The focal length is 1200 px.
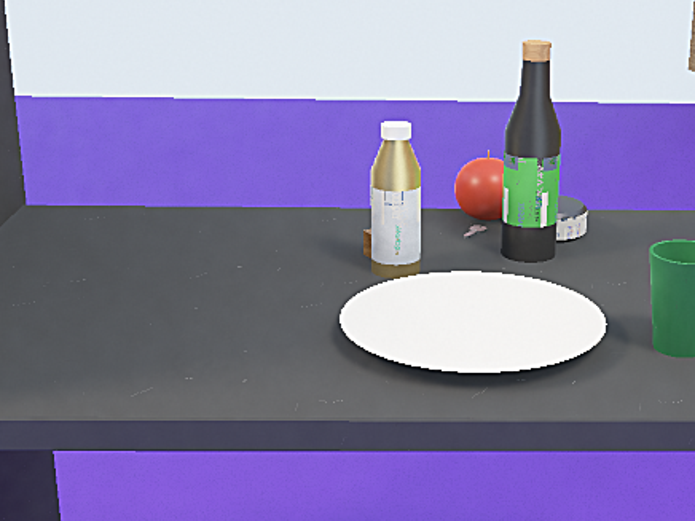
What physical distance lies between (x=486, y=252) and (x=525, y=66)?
0.211 metres

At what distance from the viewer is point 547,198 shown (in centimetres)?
126.3

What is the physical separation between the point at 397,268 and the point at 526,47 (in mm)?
263

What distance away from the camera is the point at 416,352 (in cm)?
105.0

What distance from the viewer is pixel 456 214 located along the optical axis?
1451mm

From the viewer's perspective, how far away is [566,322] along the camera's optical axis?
3.600ft

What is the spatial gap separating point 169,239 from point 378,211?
27.2cm

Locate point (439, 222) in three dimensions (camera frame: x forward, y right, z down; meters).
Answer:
(1.422, 0.108, -0.045)

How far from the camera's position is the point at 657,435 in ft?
3.074

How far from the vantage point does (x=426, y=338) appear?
3.552 ft

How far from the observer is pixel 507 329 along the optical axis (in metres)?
1.101

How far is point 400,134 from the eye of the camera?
120.3cm

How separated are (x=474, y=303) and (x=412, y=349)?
0.128 m

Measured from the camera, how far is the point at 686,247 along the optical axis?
1.063m

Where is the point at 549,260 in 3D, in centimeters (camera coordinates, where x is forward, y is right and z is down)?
(129.0, 21.8, 0.0)

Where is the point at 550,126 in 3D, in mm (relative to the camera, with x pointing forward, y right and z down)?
(1242, 211, -139)

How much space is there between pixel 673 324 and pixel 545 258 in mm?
271
